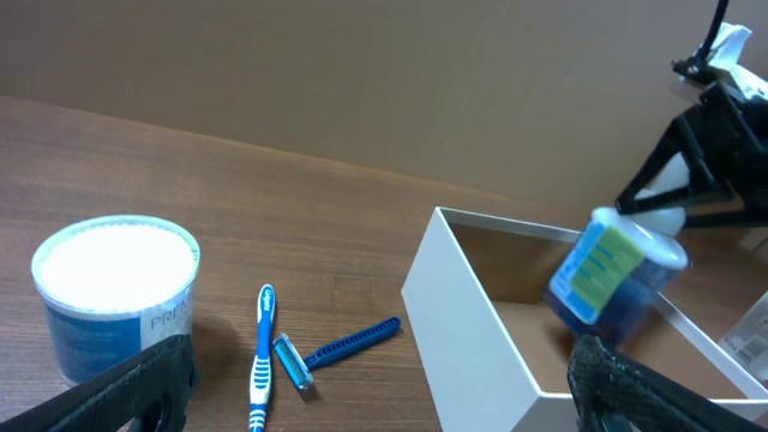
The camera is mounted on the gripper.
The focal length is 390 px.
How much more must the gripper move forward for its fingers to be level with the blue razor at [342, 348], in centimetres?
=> around 15.3 cm
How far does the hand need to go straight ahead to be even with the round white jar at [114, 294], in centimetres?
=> around 9.0 cm
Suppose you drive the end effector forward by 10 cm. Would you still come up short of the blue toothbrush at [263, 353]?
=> yes
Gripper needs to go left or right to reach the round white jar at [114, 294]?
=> left
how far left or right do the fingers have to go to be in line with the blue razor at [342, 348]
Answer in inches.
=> left 1.3 in
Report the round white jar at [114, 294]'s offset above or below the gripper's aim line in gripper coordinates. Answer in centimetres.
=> down 5.1 cm
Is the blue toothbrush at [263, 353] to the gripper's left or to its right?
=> left
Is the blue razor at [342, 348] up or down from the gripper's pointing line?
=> down
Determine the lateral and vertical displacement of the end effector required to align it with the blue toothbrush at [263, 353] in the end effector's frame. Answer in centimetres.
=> left 8.6 cm, down 13.4 cm
